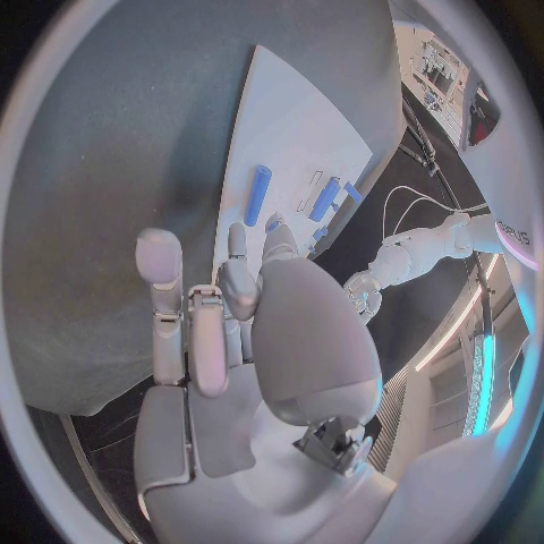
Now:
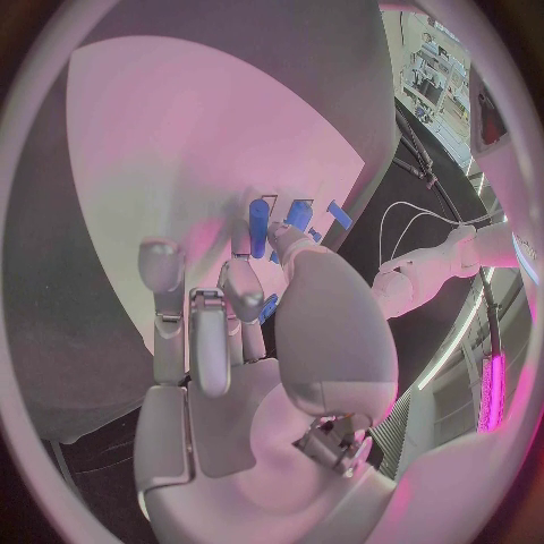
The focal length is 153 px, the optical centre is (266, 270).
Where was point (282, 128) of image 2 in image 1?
[327, 132]
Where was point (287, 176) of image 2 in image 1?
[324, 161]
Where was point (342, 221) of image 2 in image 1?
[354, 196]
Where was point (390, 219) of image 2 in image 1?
[394, 199]
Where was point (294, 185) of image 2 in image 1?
[326, 167]
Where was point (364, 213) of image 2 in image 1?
[370, 192]
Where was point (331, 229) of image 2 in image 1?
[345, 202]
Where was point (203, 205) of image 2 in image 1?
[282, 175]
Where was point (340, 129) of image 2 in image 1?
[358, 129]
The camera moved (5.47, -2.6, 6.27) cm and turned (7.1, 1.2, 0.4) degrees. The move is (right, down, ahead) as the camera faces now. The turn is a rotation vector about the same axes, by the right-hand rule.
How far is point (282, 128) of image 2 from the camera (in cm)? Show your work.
In image 1: (327, 132)
Lens distortion: too large to triangulate
Depth by eye ≈ 9.3 cm
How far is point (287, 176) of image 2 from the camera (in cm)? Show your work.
In image 1: (324, 161)
Lens distortion: too large to triangulate
Depth by eye ≈ 13.0 cm
